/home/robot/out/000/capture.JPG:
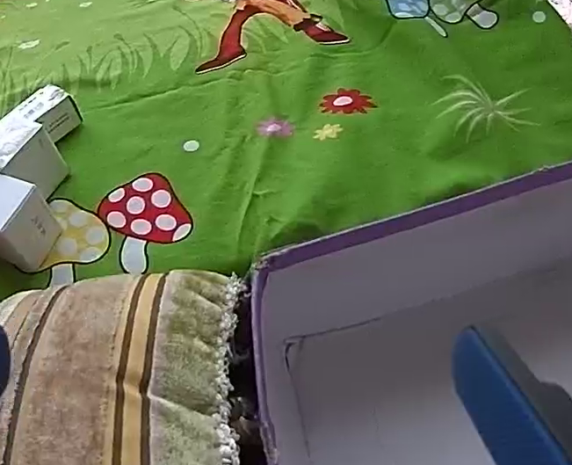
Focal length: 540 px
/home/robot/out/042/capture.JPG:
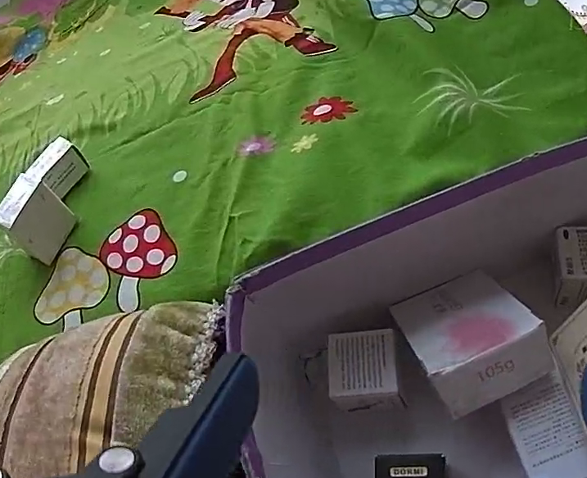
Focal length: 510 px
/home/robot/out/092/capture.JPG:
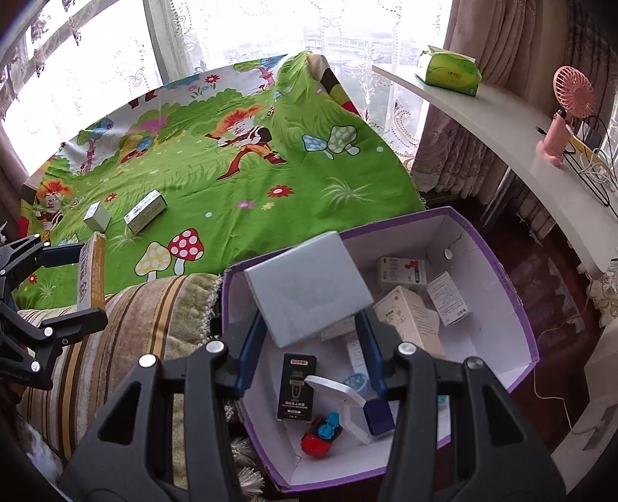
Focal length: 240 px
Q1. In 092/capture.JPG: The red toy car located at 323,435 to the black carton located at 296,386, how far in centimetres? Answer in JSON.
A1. {"value_cm": 6.9}

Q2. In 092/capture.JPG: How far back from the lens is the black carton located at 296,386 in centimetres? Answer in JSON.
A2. {"value_cm": 23.2}

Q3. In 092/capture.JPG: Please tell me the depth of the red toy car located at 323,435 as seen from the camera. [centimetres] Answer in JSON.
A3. {"value_cm": 20.0}

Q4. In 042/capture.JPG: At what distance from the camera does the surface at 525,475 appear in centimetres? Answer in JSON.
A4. {"value_cm": 24.7}

